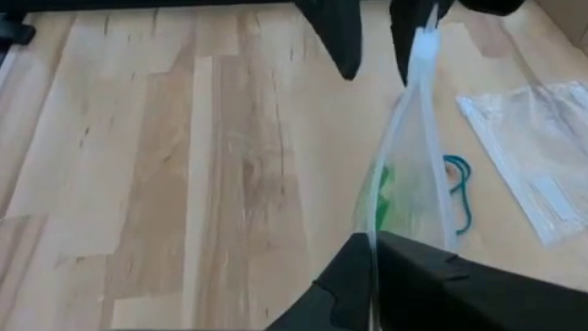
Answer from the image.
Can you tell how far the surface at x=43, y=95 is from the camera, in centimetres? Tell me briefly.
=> The surface at x=43, y=95 sits 39.2 cm from the camera.
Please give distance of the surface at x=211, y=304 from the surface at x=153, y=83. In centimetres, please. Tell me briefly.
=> The surface at x=211, y=304 and the surface at x=153, y=83 sit about 23.2 cm from each other.
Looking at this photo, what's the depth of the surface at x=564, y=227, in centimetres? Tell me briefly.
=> The distance from the camera to the surface at x=564, y=227 is 29.6 cm.
